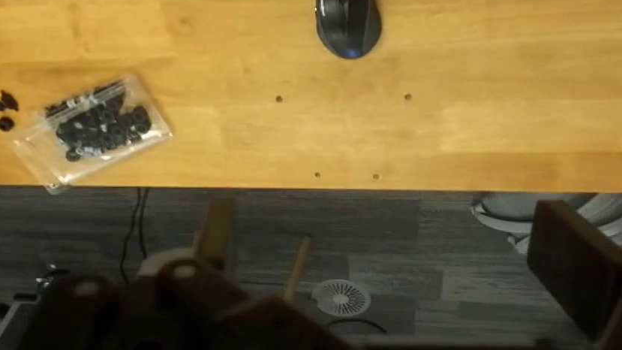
Seen from the camera, of the spot at pixel (607, 162) and the spot at pixel (505, 216) the further one is the spot at pixel (505, 216).
The distance between the lens and the spot at pixel (45, 254) is 211.8 cm.
The distance separating the spot at pixel (45, 254) and the spot at pixel (621, 94) is roughly 207.0 cm.
The 3D distance between the spot at pixel (505, 216) and the spot at pixel (294, 273) comes to 66.0 cm.
The spot at pixel (607, 162) and the spot at pixel (620, 322) sit about 68.6 cm from each other.
